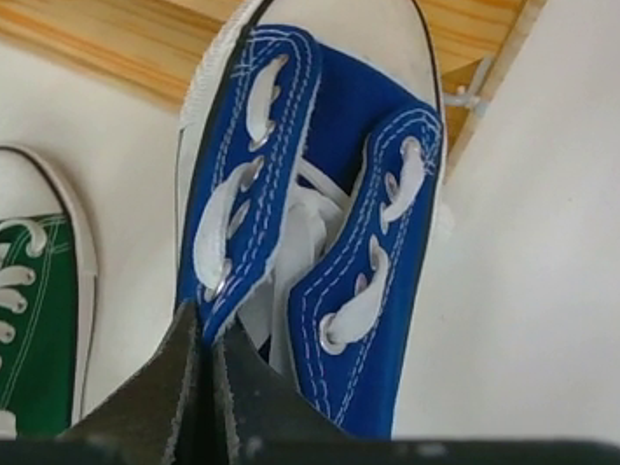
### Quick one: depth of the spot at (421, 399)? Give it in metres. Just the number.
0.403

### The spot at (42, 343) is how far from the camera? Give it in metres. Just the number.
0.372

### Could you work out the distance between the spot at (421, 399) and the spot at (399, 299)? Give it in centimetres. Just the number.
26.2

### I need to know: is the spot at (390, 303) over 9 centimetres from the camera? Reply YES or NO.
YES.

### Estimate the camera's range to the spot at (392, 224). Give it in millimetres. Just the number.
161

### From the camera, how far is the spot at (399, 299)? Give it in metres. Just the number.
0.158

